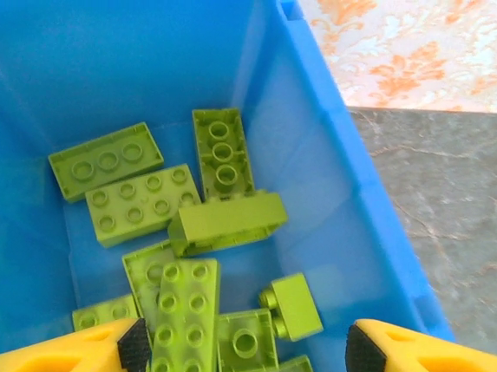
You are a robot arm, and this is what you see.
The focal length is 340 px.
Lateral shift needed to align the end effector with the lime green brick @ [184, 344]? No need to be exact. Spell it out.

left three centimetres

Verify: TCP axis passes within 4 centimetres of the lime green lego @ [114, 156]. Reply YES or NO.

NO

how far forward along the gripper's axis is the lime green brick @ [184, 344] relative to the finger tips
No need to be exact. Spell it out.

six centimetres

Looking down the gripper's axis, how far ahead of the tips is the lime green lego @ [114, 156]? No need to be exact. Spell it out.

fourteen centimetres

